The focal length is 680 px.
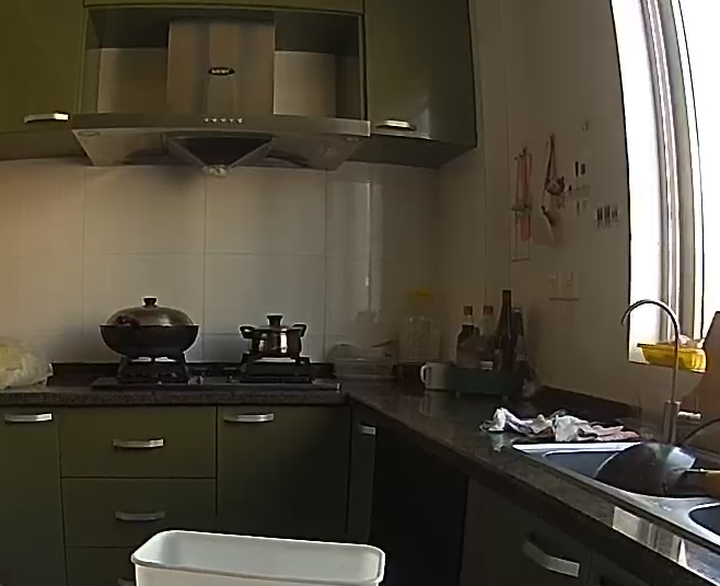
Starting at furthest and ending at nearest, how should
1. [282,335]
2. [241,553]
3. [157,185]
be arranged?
[157,185] > [282,335] > [241,553]

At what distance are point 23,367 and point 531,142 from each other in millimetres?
1758

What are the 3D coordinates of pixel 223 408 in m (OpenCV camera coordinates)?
(-0.400, 0.336, 1.939)

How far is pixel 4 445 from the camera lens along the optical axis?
177.1cm

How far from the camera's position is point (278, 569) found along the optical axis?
1.298 ft

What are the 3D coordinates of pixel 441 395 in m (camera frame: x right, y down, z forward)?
(0.250, 0.306, 2.032)

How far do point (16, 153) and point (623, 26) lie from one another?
204.6 cm

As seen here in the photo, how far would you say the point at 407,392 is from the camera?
2.096 m

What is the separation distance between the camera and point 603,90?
1737mm

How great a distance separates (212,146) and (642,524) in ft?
6.188

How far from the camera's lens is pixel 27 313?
2.313m

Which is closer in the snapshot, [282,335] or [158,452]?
[158,452]

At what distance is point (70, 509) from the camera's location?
1.818 metres

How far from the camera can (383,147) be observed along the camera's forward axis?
2.433 metres

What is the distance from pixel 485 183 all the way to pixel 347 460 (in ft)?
3.483

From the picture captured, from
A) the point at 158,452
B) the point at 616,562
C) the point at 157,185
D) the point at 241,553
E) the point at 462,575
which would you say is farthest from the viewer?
the point at 157,185

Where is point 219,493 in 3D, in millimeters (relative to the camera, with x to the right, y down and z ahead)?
(-419, 598, 1931)

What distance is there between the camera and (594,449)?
1.171 m

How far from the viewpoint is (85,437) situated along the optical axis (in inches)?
72.27

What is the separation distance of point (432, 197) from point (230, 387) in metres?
1.219

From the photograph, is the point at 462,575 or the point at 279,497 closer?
the point at 462,575

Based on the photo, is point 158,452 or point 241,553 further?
point 158,452

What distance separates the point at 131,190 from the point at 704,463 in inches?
83.82
